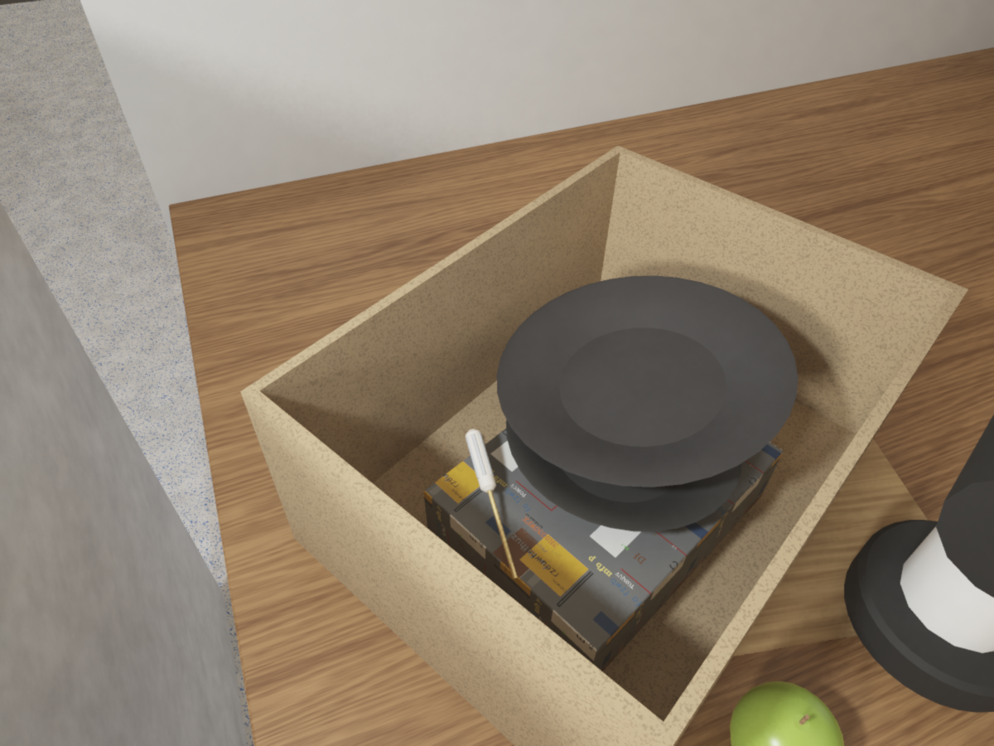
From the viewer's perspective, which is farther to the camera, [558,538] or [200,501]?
[200,501]

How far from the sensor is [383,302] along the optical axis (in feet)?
1.596

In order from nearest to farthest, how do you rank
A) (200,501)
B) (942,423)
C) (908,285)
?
(908,285) < (942,423) < (200,501)

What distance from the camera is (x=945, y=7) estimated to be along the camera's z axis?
1127 millimetres

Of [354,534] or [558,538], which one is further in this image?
[558,538]

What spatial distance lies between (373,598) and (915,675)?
360mm

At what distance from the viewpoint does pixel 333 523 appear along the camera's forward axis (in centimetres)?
45.1

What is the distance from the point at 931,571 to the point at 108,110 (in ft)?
11.168

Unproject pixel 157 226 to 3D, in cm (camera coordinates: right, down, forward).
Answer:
(-115.6, -49.8, 242.1)

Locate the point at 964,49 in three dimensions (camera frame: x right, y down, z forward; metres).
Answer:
(0.794, -0.550, 1.207)

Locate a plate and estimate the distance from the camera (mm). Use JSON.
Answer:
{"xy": [647, 381], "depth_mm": 528}

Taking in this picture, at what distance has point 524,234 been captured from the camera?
0.576 m

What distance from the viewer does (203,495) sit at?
1678 mm

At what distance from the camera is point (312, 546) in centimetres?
52.4

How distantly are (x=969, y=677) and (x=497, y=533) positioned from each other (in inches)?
12.27

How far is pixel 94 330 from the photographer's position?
2.063m

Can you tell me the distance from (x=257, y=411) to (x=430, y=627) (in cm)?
16.7

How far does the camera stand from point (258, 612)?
0.509m
